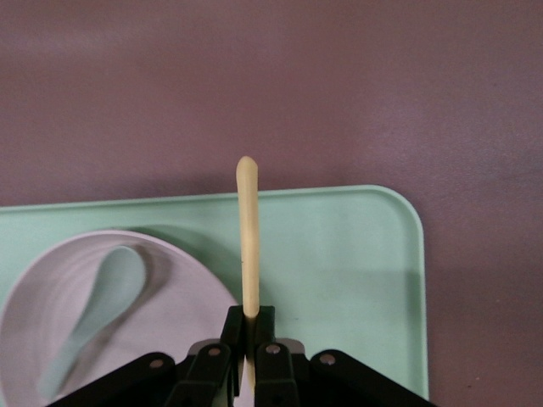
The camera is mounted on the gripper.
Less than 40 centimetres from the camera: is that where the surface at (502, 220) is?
yep

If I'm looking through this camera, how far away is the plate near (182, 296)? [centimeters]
The depth is 23.9 centimetres.

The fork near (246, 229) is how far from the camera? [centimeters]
I'd say 12.8 centimetres.

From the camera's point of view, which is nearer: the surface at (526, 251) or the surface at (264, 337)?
Going with the surface at (264, 337).

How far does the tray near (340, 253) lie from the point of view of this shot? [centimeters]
Looks like 22.4 centimetres.

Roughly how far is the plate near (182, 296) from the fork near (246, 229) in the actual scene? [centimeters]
Roughly 13.7 centimetres.

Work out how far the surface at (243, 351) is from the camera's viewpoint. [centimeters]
Depth: 14.1 centimetres.

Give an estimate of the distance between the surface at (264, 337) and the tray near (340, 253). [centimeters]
Just about 10.8 centimetres.

